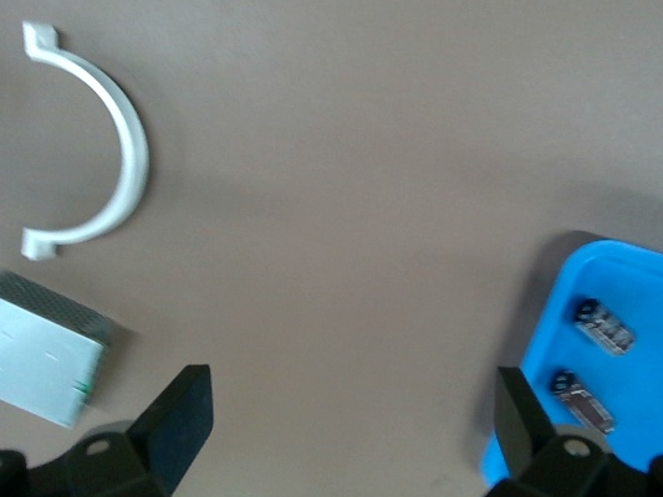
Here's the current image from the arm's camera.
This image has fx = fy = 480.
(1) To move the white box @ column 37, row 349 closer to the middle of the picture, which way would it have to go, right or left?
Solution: Right
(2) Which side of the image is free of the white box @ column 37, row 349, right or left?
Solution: Right
